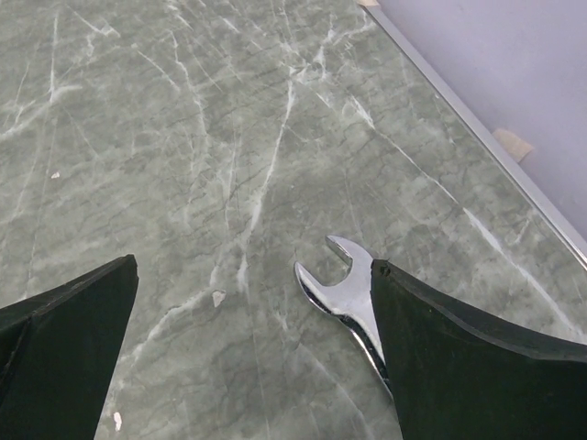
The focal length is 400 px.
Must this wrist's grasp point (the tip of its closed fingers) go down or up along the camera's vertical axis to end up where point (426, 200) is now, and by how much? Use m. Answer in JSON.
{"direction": "up", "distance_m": 0.030}

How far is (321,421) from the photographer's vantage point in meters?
0.19

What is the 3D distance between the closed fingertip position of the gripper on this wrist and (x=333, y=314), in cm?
7.6

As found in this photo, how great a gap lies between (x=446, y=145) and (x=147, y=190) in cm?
19.7

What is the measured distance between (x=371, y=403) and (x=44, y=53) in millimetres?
334

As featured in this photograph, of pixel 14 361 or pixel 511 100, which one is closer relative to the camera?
pixel 14 361

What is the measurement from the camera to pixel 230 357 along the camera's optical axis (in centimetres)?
19.8

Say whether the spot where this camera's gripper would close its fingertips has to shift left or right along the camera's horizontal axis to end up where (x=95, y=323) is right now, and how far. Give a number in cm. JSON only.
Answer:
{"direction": "left", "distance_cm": 4.1}

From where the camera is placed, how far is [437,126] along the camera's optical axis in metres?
0.28

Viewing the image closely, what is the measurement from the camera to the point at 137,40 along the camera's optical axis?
1.004ft

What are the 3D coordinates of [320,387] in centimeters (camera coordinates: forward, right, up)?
(19.4, 1.3, -8.1)

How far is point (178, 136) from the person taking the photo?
263 millimetres

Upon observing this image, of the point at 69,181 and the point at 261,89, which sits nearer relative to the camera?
the point at 69,181

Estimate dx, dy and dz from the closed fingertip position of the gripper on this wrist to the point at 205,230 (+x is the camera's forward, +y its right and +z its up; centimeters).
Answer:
(8.2, -3.6, 1.2)

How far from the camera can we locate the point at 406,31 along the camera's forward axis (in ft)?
1.16

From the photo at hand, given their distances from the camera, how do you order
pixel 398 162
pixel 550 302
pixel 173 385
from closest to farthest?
pixel 173 385 → pixel 550 302 → pixel 398 162

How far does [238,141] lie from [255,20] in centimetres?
12.7

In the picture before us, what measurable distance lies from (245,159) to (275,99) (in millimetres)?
57

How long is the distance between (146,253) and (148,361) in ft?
0.20

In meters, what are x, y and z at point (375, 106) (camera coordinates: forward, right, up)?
(0.286, 0.058, 0.080)

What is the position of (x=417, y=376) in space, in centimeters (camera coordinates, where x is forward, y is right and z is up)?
(10.5, 3.2, -4.0)

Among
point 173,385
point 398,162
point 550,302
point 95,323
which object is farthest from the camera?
point 398,162

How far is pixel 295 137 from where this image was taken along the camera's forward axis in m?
0.27

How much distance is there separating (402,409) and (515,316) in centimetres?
13.3

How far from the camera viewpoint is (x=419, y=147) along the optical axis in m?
0.27

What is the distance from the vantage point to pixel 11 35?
30.2cm

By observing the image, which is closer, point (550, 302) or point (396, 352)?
point (396, 352)
